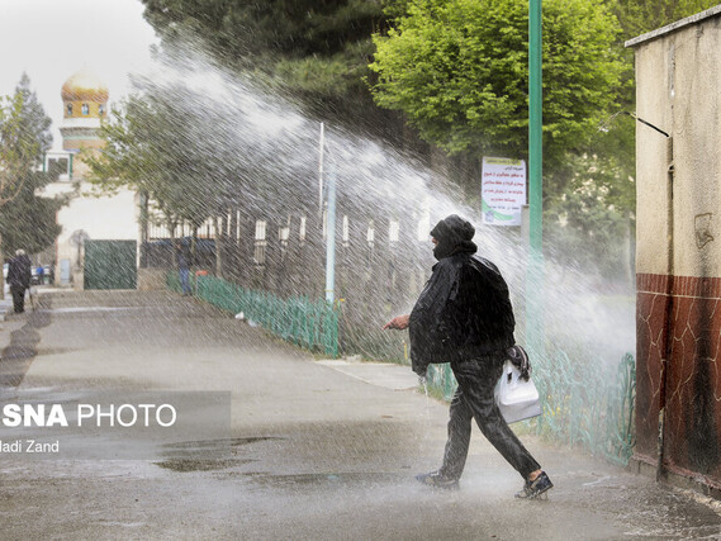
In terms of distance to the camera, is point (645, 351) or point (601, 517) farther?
point (645, 351)

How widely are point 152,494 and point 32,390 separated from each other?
620 centimetres

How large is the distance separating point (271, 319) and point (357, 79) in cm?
500

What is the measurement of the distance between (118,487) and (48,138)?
75.6 metres

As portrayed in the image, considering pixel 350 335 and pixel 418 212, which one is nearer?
pixel 350 335

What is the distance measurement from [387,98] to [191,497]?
10.7 m

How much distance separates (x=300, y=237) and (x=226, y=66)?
6.85m

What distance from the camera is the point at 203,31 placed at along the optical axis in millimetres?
22386

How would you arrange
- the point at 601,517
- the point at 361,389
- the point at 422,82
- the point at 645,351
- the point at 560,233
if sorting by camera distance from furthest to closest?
1. the point at 560,233
2. the point at 422,82
3. the point at 361,389
4. the point at 645,351
5. the point at 601,517

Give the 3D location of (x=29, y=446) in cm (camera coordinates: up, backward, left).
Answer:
(-138, -862, 260)

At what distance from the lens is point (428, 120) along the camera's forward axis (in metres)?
16.0

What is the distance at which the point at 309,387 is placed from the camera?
1297 cm

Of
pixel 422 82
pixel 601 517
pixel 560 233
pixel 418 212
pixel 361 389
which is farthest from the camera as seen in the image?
pixel 560 233

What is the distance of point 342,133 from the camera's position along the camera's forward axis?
816 inches

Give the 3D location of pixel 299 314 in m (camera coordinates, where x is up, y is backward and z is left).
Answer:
(-0.76, -18.78, 1.04)

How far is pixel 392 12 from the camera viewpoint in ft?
62.9

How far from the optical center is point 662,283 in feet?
23.1

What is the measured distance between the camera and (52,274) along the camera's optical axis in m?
65.8

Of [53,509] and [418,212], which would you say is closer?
[53,509]

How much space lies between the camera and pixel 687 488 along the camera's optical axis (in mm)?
6645

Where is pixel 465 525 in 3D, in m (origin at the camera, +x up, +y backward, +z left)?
(-1.36, -5.89, -0.56)

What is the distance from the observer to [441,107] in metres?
15.5

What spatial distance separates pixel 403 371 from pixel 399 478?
7.61 m
